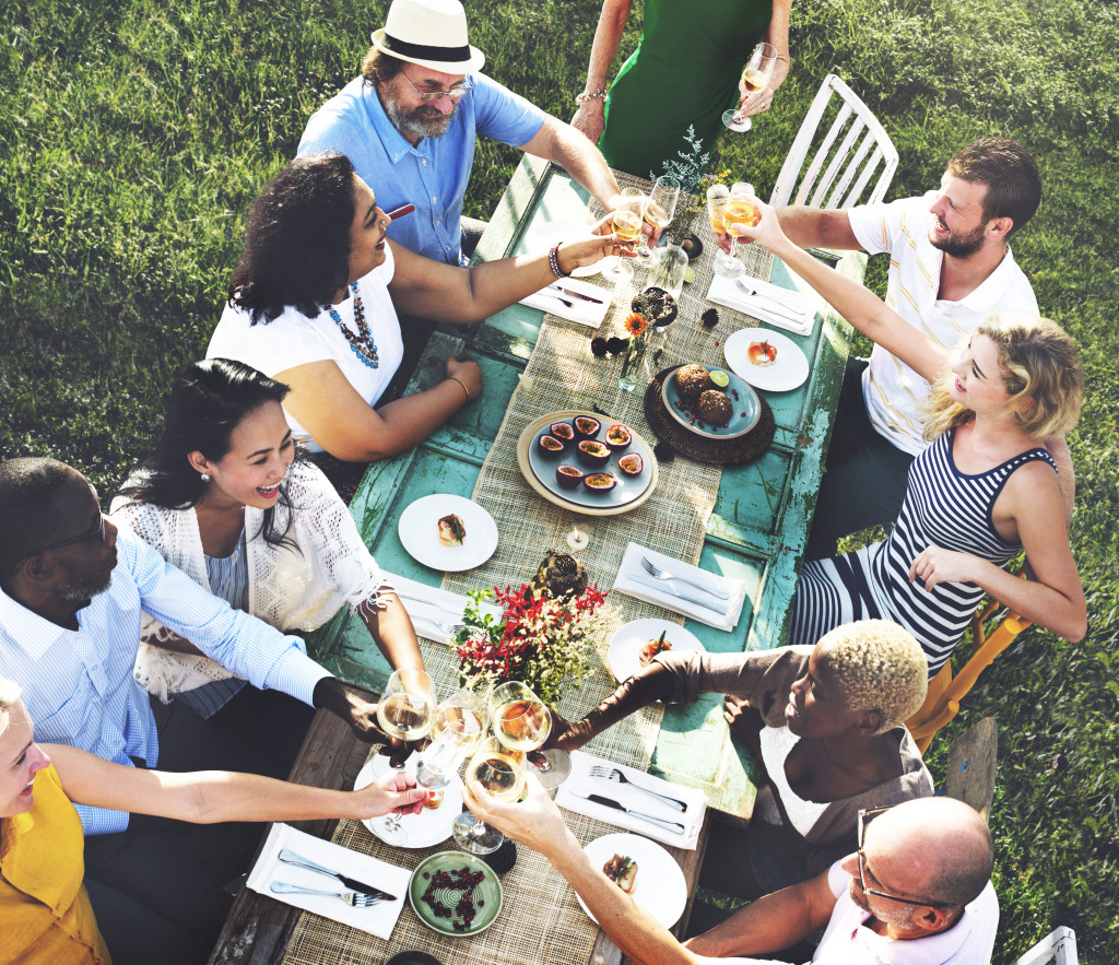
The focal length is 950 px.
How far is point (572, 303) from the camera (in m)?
3.789
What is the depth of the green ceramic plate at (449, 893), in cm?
236.5
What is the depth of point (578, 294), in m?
3.840
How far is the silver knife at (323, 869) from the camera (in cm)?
234.6
